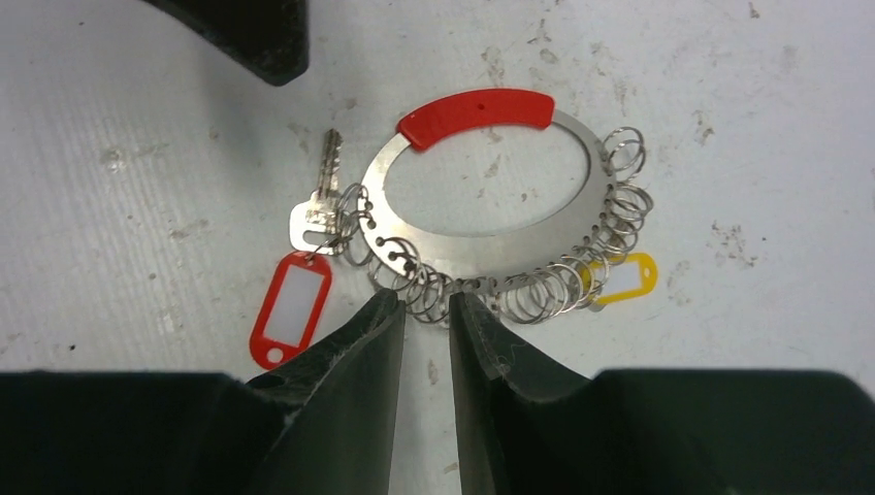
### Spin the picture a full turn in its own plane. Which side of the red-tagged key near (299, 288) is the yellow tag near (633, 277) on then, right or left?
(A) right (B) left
(A)

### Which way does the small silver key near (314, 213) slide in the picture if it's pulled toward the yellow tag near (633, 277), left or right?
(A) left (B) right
(B)

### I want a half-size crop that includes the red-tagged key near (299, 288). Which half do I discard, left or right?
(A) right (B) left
(A)

